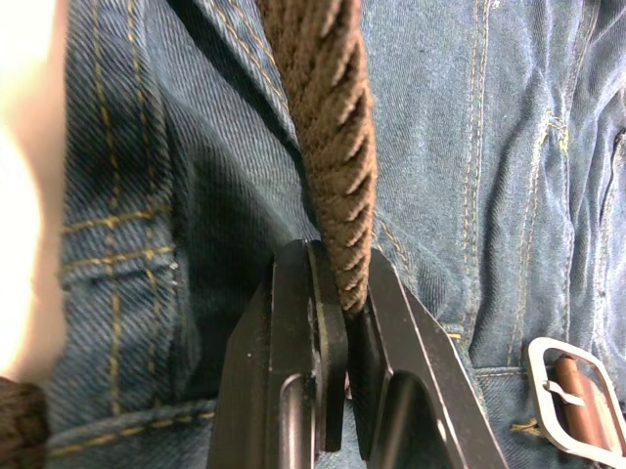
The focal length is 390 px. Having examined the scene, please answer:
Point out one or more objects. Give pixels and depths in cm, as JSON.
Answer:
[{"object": "braided belt", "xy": [329, 147], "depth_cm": 5.7}]

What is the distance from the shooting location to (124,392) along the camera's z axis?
0.07 meters

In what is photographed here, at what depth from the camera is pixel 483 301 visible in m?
0.16

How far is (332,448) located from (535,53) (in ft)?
0.78

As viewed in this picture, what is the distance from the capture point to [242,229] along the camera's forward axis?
9.3cm

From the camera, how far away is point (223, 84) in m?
0.10

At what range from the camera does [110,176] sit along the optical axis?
0.08 meters

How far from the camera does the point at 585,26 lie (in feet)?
0.82

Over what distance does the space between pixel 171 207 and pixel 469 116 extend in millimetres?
141

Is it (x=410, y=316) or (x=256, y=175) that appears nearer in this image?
(x=410, y=316)

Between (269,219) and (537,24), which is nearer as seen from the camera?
(269,219)

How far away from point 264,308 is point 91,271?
1.55 inches

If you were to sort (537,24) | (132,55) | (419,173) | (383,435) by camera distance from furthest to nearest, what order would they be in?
(537,24)
(419,173)
(132,55)
(383,435)

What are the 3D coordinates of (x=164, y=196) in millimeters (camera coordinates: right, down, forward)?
(-32, -8, 84)

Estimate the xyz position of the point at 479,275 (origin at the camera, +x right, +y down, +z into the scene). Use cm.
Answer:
(6.9, 1.7, 15.9)

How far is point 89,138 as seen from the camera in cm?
8.1

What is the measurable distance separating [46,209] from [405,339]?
0.07 m

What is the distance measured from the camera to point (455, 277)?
14.8 cm
